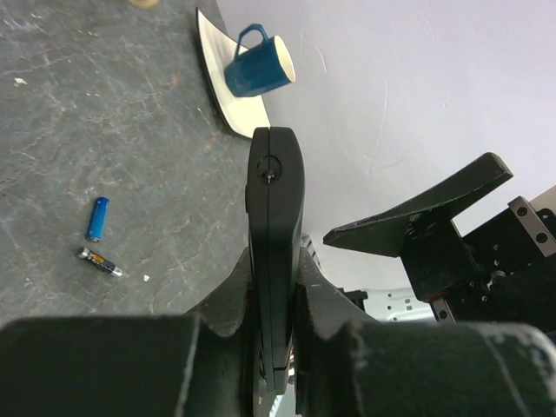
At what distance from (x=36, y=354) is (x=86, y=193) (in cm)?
31.8

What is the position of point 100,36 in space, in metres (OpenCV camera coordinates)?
(-0.203, -0.191, 0.373)

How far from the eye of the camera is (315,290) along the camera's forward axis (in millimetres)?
93

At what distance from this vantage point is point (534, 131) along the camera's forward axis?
64.5cm

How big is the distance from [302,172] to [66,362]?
0.196 ft

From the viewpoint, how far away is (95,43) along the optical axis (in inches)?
14.32

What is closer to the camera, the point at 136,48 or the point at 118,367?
the point at 118,367

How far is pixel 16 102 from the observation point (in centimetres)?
27.1

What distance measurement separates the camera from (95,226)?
298mm

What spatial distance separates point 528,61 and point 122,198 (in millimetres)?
716

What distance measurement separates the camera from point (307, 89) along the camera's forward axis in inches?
29.06

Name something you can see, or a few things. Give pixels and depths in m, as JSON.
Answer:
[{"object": "remote control", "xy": [276, 200], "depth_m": 0.078}]

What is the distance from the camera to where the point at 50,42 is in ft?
1.030

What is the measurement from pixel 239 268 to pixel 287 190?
4.5 centimetres

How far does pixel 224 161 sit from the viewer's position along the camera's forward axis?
1.829ft

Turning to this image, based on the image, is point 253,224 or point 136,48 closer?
point 253,224

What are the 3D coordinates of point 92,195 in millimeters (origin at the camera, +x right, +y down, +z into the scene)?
(-176, -12, 312)

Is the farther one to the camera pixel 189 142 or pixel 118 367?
pixel 189 142
